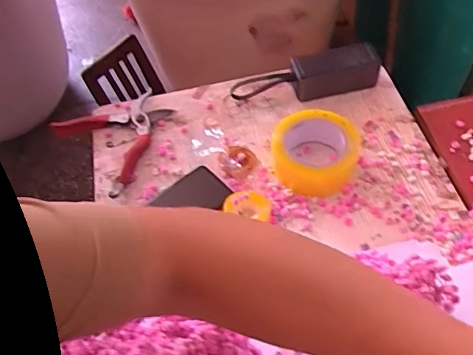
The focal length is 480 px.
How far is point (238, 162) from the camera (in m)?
0.669
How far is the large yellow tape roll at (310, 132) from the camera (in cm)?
64.9
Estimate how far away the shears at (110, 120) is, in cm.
73.3
